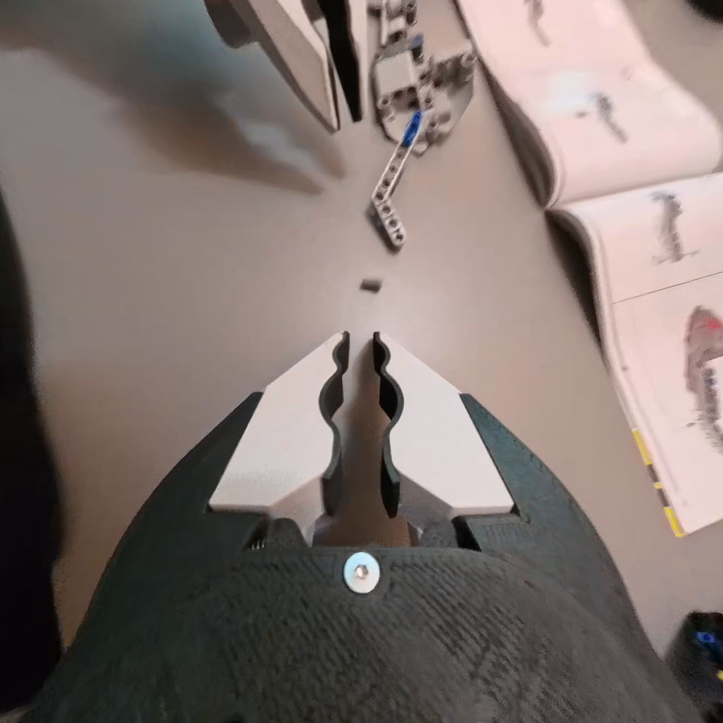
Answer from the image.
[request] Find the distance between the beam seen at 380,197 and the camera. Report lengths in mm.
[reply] ~164 mm
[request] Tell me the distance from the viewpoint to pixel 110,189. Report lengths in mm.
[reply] ~156 mm
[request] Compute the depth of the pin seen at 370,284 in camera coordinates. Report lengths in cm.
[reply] ~16.3 cm
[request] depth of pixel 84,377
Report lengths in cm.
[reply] ~13.9 cm
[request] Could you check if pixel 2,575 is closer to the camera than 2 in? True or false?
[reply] false
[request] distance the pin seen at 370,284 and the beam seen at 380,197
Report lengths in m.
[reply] ~0.048 m
